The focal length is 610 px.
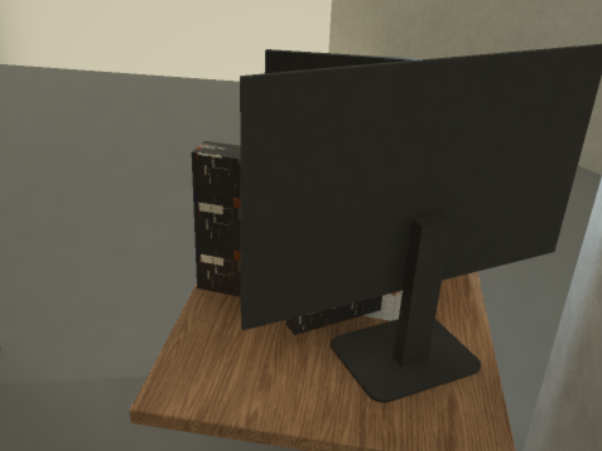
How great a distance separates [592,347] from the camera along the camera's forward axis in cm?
148.5

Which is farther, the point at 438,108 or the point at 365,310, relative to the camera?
the point at 365,310

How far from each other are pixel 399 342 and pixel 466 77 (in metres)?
0.445

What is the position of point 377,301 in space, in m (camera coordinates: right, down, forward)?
(0.147, 0.146, 1.187)

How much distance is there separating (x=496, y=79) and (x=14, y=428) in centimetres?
194.0

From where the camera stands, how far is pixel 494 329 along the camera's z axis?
8.775ft

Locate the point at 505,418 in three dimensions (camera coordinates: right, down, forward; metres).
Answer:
(0.315, 0.299, 0.972)

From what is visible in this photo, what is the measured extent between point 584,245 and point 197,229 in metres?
1.016

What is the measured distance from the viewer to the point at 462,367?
105.6 cm

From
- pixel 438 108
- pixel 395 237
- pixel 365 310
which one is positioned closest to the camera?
pixel 438 108

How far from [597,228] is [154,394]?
1128mm

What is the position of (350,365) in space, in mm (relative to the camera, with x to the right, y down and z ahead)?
(82, 236, 1044)

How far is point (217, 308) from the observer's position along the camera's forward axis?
1.185m

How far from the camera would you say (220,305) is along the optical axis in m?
1.192

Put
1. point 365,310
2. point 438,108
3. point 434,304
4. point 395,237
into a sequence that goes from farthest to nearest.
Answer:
point 365,310 → point 434,304 → point 395,237 → point 438,108

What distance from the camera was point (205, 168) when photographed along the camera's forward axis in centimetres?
110.4

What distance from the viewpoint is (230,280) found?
1.206m

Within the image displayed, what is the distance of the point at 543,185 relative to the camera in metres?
1.037

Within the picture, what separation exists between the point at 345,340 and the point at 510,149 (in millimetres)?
430

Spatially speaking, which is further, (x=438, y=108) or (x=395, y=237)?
(x=395, y=237)

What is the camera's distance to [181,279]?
2.899m

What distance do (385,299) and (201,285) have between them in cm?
36.9

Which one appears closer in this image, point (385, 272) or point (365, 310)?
point (385, 272)
